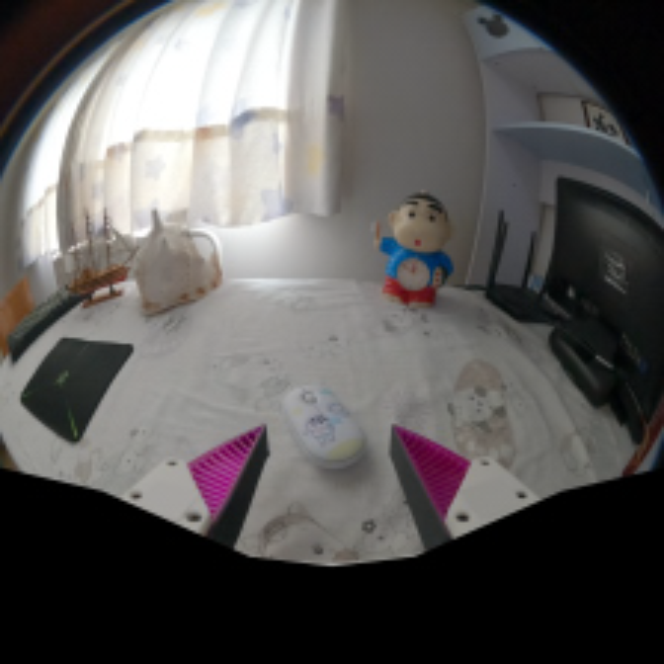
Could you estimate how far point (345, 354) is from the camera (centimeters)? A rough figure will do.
36 centimeters
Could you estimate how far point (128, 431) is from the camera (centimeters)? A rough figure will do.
20 centimeters
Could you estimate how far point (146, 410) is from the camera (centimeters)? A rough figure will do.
23 centimeters
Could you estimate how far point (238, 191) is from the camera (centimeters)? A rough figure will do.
57 centimeters
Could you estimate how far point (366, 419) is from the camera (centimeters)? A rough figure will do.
26 centimeters
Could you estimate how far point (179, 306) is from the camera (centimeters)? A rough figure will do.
44 centimeters
